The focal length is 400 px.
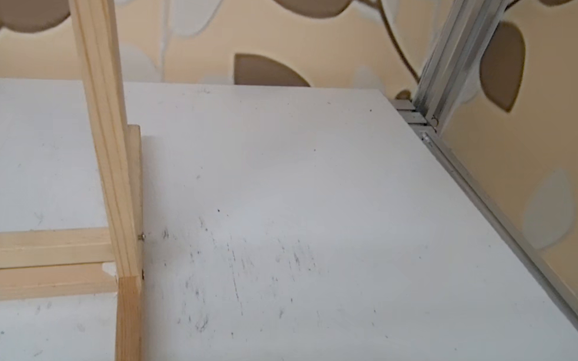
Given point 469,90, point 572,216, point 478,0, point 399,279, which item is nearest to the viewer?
point 399,279

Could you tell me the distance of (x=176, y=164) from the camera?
12.68 inches

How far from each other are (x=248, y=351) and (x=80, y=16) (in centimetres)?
16.3

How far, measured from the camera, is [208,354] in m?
0.196

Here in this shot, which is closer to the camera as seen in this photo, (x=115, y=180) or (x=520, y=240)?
(x=115, y=180)

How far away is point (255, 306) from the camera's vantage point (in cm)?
22.6

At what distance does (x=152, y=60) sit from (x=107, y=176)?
0.277 m

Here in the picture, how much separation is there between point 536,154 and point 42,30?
0.462 metres

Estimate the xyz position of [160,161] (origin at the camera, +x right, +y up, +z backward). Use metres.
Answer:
(-0.108, 0.014, -0.322)

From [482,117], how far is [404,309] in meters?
0.280

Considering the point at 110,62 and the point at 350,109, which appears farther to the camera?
the point at 350,109

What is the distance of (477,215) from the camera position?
0.343 m

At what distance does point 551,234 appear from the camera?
1.230 feet

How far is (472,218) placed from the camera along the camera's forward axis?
1.111ft

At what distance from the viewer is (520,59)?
1.391 feet

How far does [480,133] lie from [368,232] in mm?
228

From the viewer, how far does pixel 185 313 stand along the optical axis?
8.33 inches

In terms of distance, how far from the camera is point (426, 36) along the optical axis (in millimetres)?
462

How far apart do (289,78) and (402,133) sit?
5.09 inches

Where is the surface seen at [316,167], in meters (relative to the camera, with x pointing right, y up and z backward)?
(0.021, 0.009, -0.356)

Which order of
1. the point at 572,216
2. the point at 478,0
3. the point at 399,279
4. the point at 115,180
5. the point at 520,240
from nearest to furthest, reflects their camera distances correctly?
1. the point at 115,180
2. the point at 399,279
3. the point at 572,216
4. the point at 520,240
5. the point at 478,0

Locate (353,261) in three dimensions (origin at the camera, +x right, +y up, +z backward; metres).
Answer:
(0.042, -0.052, -0.272)
